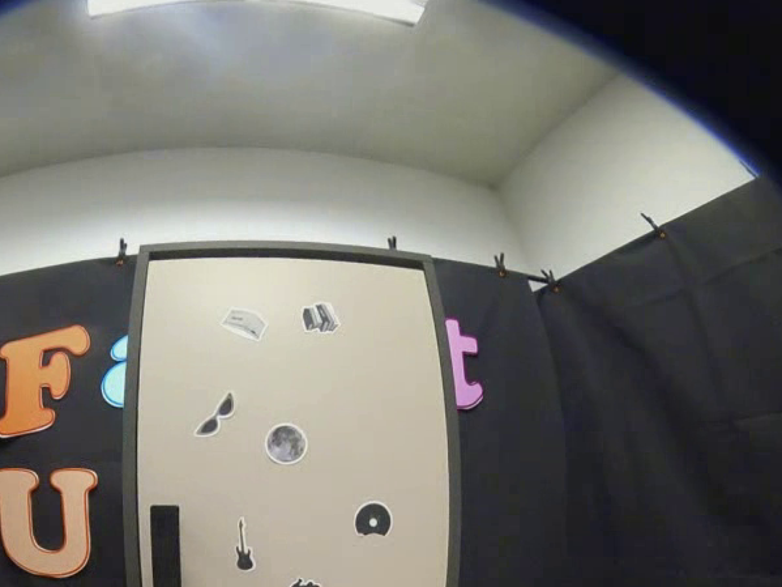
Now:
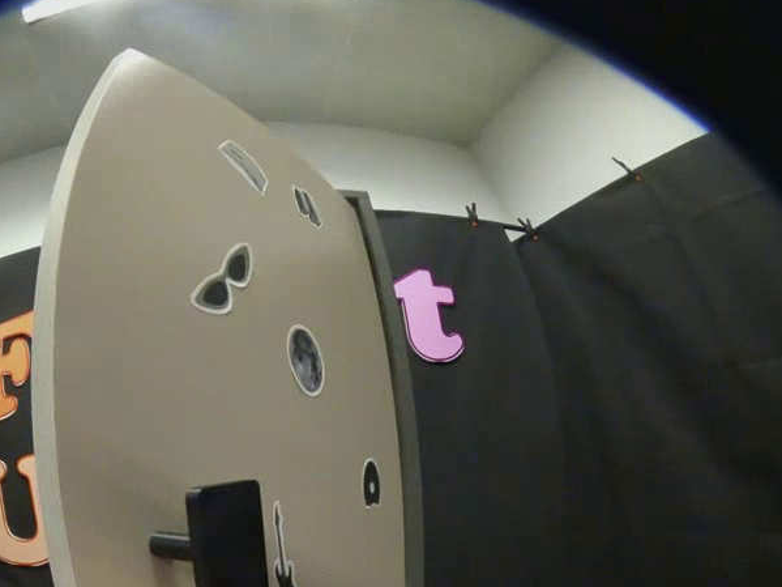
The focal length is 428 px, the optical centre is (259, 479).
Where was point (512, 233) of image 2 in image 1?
[534, 284]
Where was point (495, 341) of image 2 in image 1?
[512, 391]
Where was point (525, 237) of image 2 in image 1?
[546, 288]
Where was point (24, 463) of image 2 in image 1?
[57, 476]
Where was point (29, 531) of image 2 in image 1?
[56, 543]
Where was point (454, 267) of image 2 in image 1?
[480, 318]
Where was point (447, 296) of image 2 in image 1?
[471, 345]
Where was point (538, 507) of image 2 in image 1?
[539, 547]
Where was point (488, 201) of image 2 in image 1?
[514, 249]
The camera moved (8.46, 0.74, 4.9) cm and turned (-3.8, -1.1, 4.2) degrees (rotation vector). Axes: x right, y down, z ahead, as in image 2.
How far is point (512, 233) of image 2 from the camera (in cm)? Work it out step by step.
Match in image 1: (534, 284)
Lens distortion: too large to triangulate
Depth by eye: about 91.8 cm
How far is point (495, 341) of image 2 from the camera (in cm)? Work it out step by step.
Match in image 1: (512, 391)
Lens distortion: too large to triangulate
Depth by eye: about 89.8 cm
